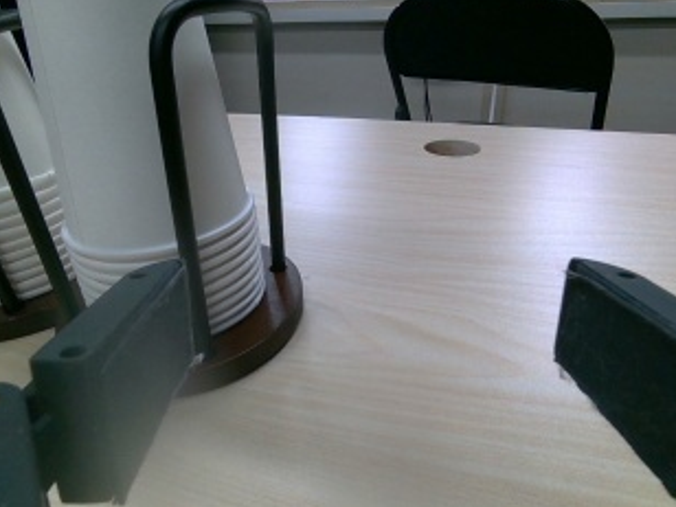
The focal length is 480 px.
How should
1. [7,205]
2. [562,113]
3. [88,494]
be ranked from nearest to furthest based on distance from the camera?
[88,494] < [7,205] < [562,113]

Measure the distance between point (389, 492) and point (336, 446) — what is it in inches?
0.91

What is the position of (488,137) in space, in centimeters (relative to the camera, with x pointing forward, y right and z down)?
(45.3, 14.2, -11.0)

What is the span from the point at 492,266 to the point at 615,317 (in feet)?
0.566

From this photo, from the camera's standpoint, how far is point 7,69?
0.645 ft

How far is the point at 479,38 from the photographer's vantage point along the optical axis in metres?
0.879

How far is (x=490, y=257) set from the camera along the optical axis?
10.19 inches

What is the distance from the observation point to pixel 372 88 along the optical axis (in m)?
1.506

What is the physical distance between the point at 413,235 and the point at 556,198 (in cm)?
11.4

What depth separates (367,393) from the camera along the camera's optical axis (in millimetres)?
178

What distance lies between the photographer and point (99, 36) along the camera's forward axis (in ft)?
0.450

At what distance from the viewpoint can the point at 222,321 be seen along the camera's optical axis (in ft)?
0.624

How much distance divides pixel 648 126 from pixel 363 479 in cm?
153.6

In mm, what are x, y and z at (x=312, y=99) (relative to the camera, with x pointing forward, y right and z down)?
(1592, -85, -512)

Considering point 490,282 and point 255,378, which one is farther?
point 490,282

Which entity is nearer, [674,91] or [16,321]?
[16,321]

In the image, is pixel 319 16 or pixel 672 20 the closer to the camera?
pixel 672 20

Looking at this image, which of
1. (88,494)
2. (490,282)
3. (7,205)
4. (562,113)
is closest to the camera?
(88,494)

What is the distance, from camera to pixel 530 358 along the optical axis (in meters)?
0.190

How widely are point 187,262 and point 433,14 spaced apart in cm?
88.6

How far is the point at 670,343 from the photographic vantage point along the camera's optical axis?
0.070 meters

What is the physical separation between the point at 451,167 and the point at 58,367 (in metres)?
0.354

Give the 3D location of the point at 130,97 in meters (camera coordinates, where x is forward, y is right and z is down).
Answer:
(0.145, -0.064, -0.048)
